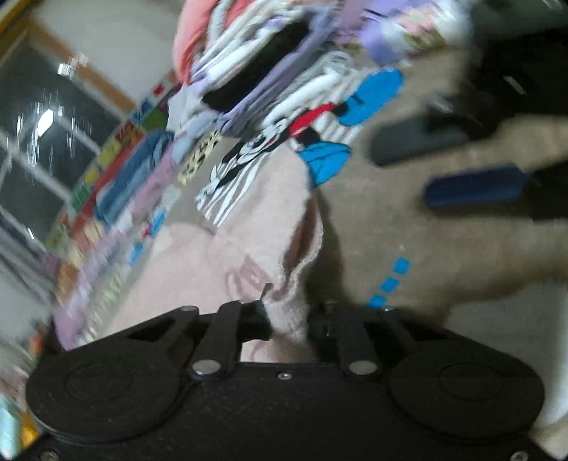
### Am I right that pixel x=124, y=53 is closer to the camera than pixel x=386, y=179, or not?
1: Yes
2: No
2

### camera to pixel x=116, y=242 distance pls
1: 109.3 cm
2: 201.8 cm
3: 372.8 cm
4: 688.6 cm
1

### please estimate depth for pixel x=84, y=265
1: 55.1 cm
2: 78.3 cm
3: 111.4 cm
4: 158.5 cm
3

